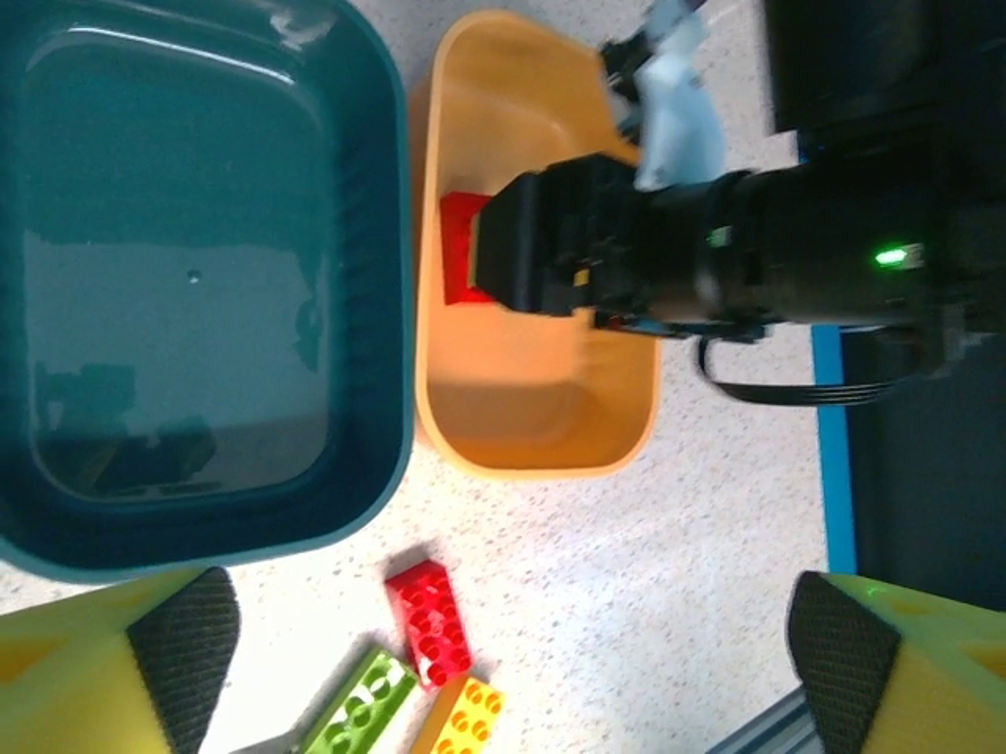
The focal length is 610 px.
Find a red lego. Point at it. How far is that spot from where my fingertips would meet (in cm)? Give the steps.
Where the fingertips would meet: pixel (511, 600), depth ≈ 9.3 cm
Red lego: pixel (429, 621), depth ≈ 33.4 cm
Ahead = object depth - fingertip depth = 33.4 - 9.3 = 24.1 cm
Right of the fingertips ≈ -4.1 cm
Down from the fingertips ≈ 10.0 cm
Straight-line distance = sqrt(ahead^2 + right^2 + down^2) = sqrt(24.1^2 + (-4.1)^2 + 10.0^2) = 26.4 cm
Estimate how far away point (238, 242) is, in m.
0.299
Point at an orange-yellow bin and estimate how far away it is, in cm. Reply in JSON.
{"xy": [535, 424], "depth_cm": 39.8}
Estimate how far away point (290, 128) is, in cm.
31.3
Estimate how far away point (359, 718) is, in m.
0.324
